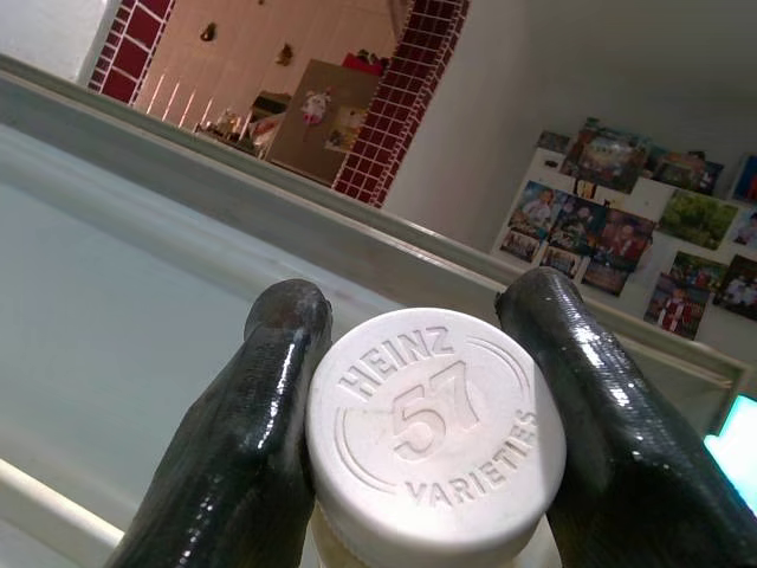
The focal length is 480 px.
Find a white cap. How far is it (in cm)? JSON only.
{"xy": [438, 438], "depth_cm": 6.7}
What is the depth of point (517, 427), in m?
0.067
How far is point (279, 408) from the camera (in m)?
0.064
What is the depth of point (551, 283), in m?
0.087
